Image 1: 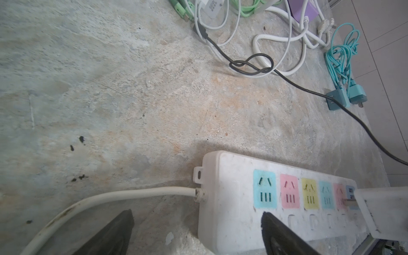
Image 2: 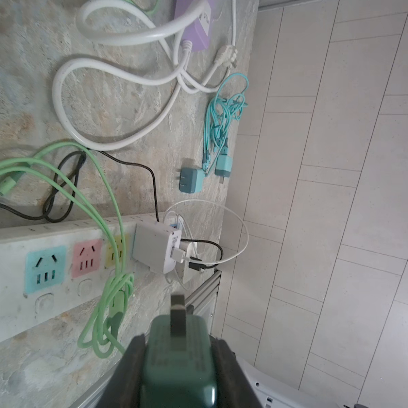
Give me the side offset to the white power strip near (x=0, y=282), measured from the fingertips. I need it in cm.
Left: 12.6 cm.
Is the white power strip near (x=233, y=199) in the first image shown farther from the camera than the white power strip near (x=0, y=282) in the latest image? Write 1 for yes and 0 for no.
0
